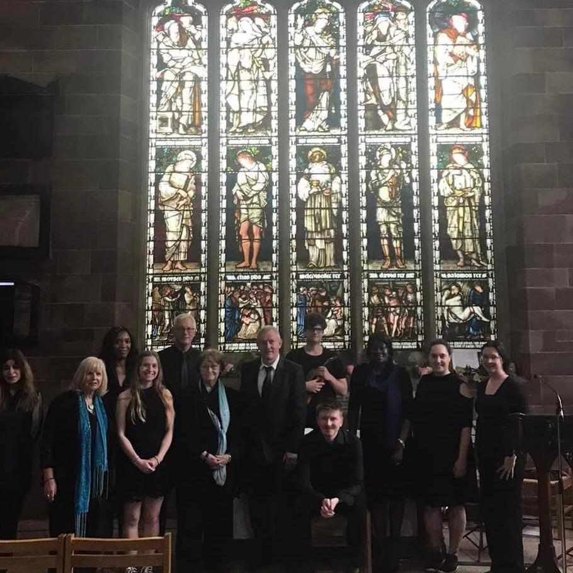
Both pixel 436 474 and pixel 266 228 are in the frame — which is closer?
pixel 436 474

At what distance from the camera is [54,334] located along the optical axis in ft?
22.9

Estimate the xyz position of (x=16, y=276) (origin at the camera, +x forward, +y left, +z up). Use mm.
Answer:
(7016, 2637, 101)

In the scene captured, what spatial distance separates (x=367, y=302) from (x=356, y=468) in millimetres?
3176

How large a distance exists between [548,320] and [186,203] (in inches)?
153

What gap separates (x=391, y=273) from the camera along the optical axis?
7.56 meters

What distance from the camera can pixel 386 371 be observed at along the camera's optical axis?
195 inches

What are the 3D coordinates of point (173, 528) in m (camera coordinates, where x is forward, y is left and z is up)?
(6.44, 1.01, -2.17)

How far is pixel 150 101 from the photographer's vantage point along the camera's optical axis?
25.7 ft

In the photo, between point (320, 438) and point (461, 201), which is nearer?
point (320, 438)

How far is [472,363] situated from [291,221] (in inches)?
92.8

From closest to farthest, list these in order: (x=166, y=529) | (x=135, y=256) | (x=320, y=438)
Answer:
1. (x=320, y=438)
2. (x=166, y=529)
3. (x=135, y=256)

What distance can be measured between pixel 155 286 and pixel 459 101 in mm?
3837

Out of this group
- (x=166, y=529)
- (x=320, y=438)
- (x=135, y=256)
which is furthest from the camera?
(x=135, y=256)

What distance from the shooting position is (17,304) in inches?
271

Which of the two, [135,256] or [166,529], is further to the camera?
[135,256]

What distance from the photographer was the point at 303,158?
25.5 ft

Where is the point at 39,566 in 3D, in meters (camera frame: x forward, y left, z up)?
(2.85, 0.98, -1.11)

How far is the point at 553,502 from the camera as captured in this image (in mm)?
5766

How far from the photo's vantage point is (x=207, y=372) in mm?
4742

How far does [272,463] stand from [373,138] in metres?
4.25

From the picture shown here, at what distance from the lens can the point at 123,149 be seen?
735cm

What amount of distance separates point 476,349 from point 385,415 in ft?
9.13
